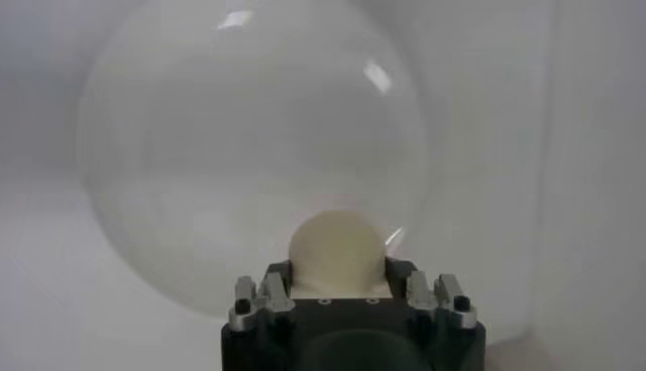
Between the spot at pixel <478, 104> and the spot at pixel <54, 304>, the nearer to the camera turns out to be the spot at pixel <54, 304>.
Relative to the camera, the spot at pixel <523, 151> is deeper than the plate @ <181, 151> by 4 in.
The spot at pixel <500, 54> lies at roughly 16 in from the camera.
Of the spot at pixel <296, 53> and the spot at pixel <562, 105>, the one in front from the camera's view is the spot at pixel <296, 53>.
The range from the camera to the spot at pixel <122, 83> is 11 in.
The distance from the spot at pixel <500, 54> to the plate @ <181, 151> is 15 in.
